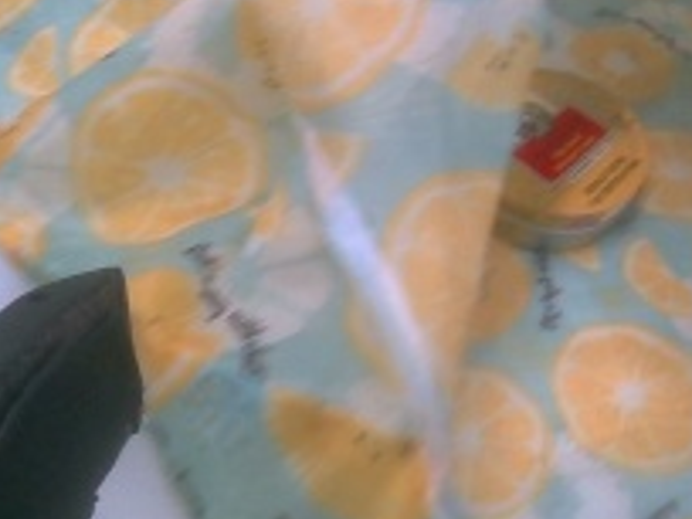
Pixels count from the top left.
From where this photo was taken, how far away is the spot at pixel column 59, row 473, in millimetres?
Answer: Maybe 73 millimetres.
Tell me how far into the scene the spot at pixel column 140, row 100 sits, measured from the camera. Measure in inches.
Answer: It's about 8.7 inches away.
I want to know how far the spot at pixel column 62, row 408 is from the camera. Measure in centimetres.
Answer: 7.4 centimetres.
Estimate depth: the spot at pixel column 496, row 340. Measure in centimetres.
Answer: 23.5 centimetres.
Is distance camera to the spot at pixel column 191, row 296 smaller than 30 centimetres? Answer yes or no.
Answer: yes
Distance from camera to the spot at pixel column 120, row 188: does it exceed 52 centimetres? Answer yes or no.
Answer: no
